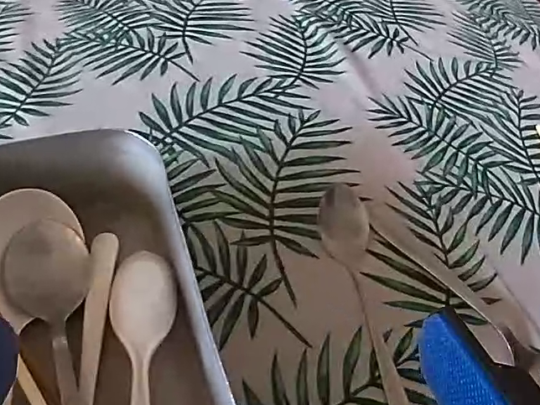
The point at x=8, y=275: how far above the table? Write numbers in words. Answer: Three centimetres.
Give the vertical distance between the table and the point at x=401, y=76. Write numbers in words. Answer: Zero centimetres.
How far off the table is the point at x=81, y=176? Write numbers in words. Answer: Three centimetres.
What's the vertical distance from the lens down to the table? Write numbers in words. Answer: Twenty-two centimetres.
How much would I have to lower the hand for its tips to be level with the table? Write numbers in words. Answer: Ten centimetres.
